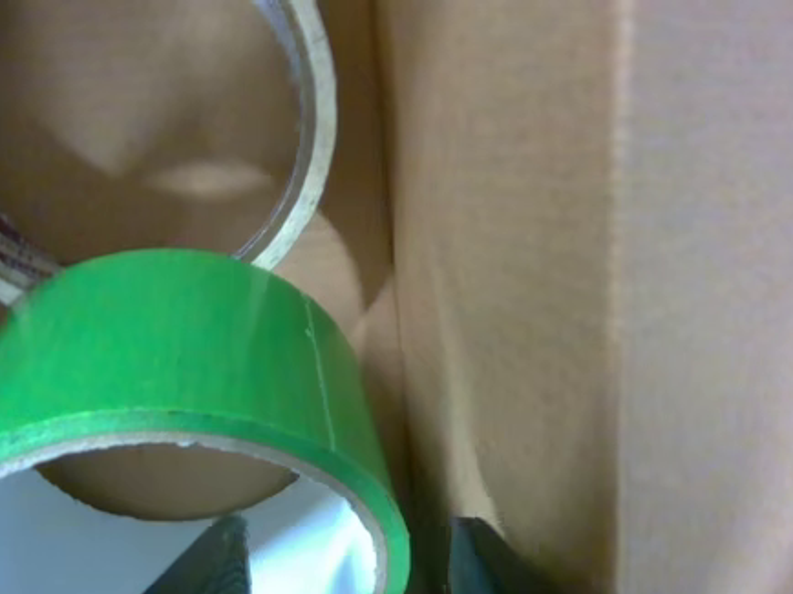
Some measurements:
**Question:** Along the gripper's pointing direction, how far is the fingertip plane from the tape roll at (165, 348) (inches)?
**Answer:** Approx. 0.3 inches

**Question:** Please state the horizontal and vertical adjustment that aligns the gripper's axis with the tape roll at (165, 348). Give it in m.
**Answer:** 0.028 meters left, then 0.031 meters up

